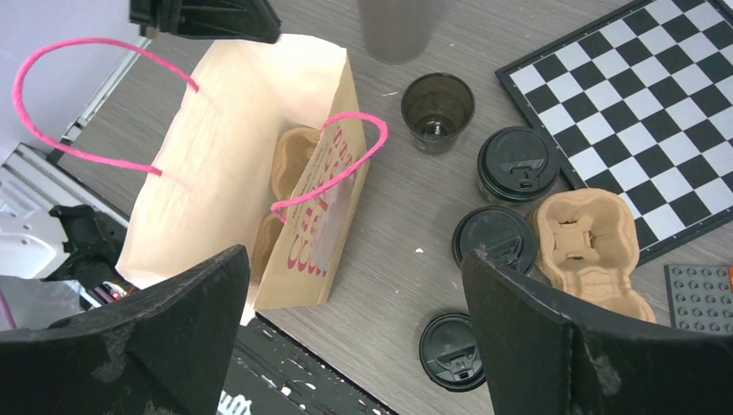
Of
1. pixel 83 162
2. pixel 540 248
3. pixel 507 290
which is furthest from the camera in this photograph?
pixel 83 162

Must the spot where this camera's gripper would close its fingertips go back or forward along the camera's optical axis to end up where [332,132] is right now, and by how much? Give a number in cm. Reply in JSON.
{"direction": "forward", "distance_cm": 14.7}

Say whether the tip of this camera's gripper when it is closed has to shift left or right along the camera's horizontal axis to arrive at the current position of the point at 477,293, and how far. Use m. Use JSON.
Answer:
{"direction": "right", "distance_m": 0.043}

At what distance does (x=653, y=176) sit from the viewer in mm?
473

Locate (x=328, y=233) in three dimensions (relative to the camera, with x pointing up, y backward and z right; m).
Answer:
(-0.023, -0.397, -0.036)

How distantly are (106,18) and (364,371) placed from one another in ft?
2.382

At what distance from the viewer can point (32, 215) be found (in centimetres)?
40.7

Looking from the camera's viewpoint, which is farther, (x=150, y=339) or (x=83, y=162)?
(x=83, y=162)

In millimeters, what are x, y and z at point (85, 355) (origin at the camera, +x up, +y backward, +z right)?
(-24, -61, -46)

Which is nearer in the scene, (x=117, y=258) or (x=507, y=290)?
(x=507, y=290)

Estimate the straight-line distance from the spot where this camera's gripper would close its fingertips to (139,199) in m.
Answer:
0.208

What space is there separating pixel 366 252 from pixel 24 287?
0.541 m

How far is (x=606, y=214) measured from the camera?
0.436 metres

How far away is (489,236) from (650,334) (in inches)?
13.94

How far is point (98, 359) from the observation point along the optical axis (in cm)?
6.4

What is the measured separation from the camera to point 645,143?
48.3 cm

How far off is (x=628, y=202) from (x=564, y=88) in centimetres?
17.6

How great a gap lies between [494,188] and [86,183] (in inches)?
24.92

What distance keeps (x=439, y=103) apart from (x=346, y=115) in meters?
0.248

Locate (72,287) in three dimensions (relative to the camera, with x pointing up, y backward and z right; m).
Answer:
(-0.115, -0.567, -0.444)

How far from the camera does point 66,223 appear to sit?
16.97 inches

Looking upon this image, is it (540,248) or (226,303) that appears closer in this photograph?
(226,303)

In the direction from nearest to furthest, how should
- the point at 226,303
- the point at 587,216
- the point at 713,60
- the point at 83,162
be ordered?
the point at 226,303 → the point at 587,216 → the point at 713,60 → the point at 83,162

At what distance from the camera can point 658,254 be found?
452 mm

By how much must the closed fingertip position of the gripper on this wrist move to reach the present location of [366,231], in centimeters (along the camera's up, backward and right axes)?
(-0.9, -37.9, 1.0)

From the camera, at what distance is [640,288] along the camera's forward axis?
465 millimetres

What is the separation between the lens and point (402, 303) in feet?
1.643
